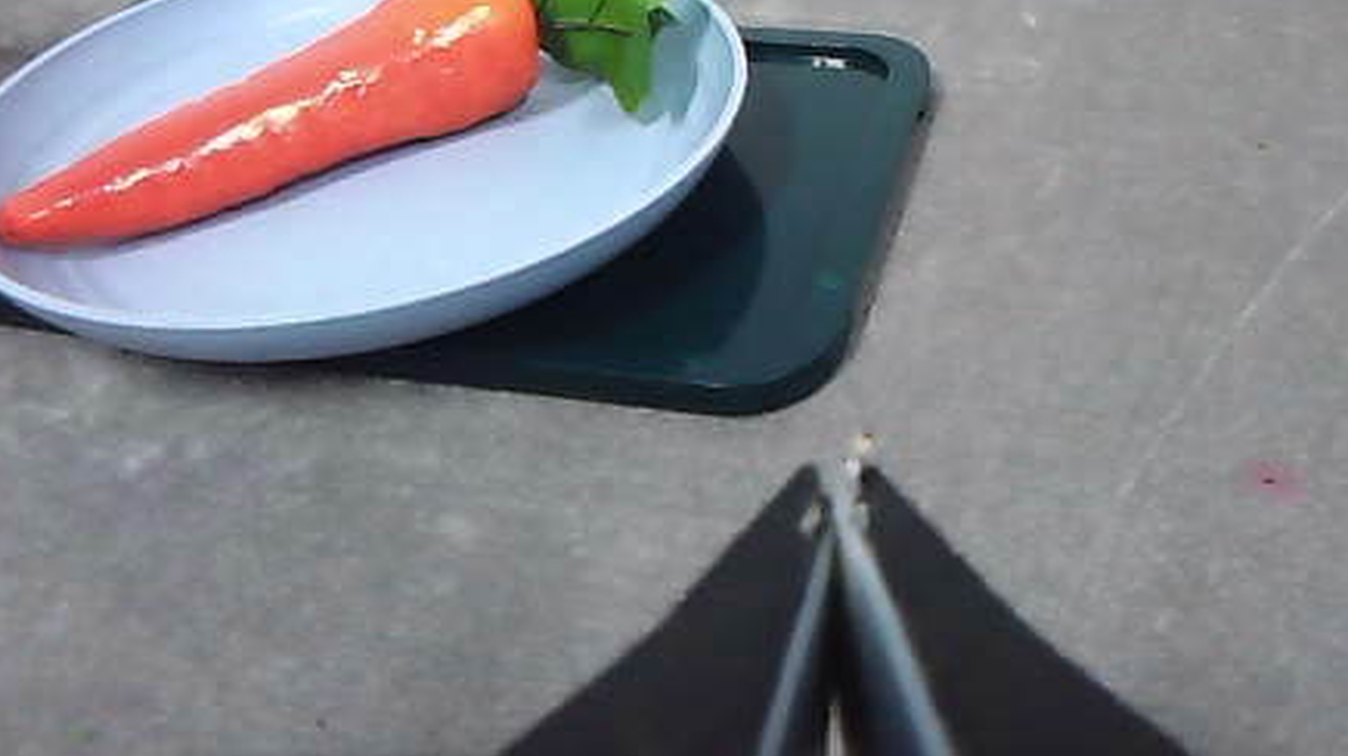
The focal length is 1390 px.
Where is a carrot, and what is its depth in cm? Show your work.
Location: (435, 63)
Endpoints: (65, 243), (534, 9)
Size in the image = sqrt((534 - 65)**2 + (243 - 9)**2) = 524 px
Real size ~ 12.8 cm
Distance = focal length * real size / size in the image = 1390 * 12.8 / 524 = 34.0 cm
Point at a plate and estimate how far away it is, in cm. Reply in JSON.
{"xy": [429, 237], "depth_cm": 35.2}
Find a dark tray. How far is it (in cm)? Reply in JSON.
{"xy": [726, 314], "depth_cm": 32.6}
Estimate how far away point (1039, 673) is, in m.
0.090
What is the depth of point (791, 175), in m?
0.374
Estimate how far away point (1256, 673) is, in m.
0.248
